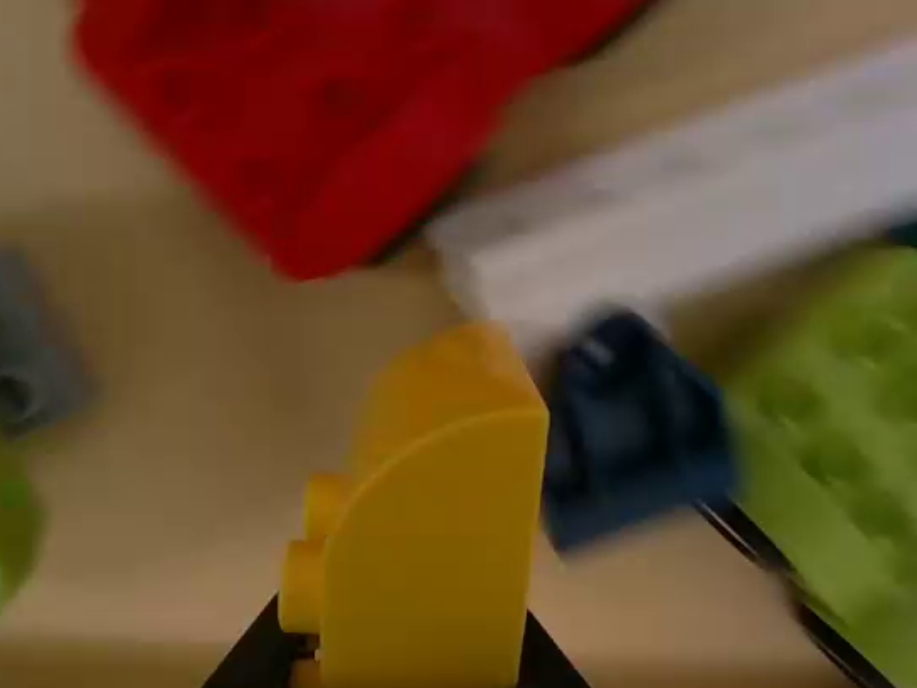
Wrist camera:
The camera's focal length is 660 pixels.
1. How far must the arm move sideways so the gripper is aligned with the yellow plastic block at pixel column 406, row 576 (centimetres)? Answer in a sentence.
The left/right displacement of the yellow plastic block at pixel column 406, row 576 relative to the tool tip is 0.1 cm to the right.
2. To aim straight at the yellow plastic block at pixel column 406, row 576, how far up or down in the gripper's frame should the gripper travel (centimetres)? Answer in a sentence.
To bring the jaws onto the yellow plastic block at pixel column 406, row 576 vertically in the wrist view, the gripper should travel 2.5 cm up.
